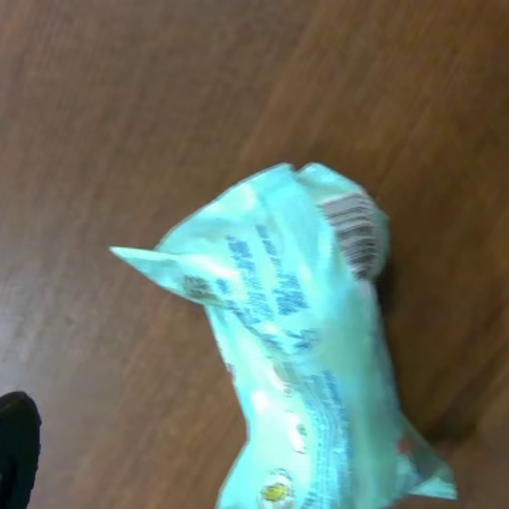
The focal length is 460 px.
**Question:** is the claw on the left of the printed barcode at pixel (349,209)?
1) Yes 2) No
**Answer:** 1

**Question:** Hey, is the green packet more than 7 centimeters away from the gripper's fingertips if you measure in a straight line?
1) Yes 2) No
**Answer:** 2

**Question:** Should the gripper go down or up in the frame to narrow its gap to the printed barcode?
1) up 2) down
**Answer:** 1

